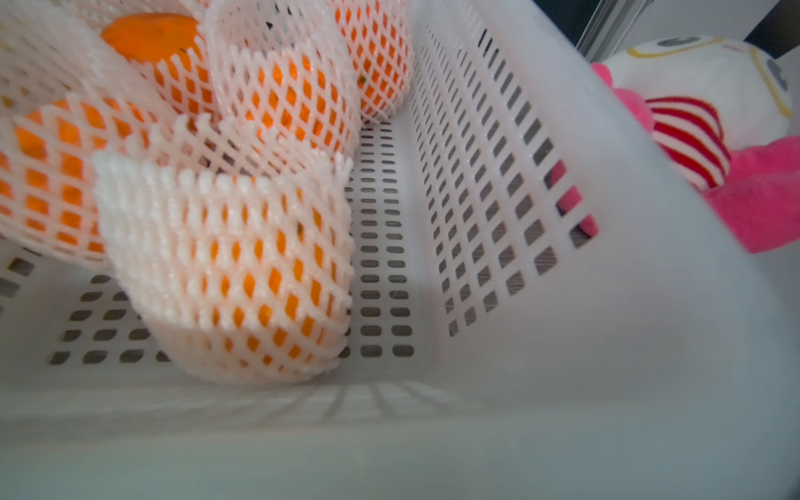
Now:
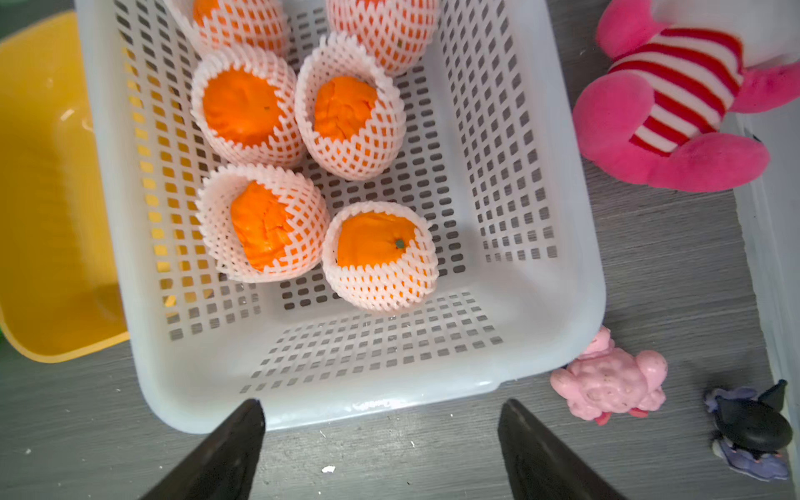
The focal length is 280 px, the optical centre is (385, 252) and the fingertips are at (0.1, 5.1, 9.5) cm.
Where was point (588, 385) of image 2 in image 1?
out of view
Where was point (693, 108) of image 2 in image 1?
[694, 158]
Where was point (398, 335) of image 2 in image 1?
[215, 406]
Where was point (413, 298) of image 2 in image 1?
[280, 319]
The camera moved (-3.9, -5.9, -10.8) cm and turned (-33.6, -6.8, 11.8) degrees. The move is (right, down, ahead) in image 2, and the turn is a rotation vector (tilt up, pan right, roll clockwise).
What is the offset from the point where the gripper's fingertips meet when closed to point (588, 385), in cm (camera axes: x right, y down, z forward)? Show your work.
In image 1: out of view, so can't triangulate
Depth ~ 20.4 cm
Right of the camera ~ 14.9 cm
Down from the camera ~ 9.0 cm
Offset = (right, down, depth) - fingertips = (14.9, 9.0, 20.4) - (0.1, 5.1, 9.5) = (14.8, 3.9, 10.9) cm
Would the fingertips close on that exact spot? no
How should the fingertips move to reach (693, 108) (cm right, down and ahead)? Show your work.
In image 1: (694, 158)
Lens distortion: small
Without the rotation = (694, 158) rotated by (33.6, 6.8, -11.8) degrees = (1024, -362)
Disparity in y = -362 - 108 = -470 px
Pixels from centre = -362 - 252 = -614 px
Depth = (focal length * move down - pixels from centre * move ahead) / disparity = (280 * (-5.9) - (-614) * (-10.8)) / (-470) = (-1652 - 6631.2) / (-470) = -8283.2 / (-470) = 17.6 cm
Right of the camera ~ 19.4 cm
Down from the camera ~ -8.5 cm
Offset = (right, down, depth) - fingertips = (19.4, -8.5, 17.6) - (0.1, 5.1, 9.5) = (19.3, -13.6, 8.1) cm
Would the fingertips close on that exact spot? no
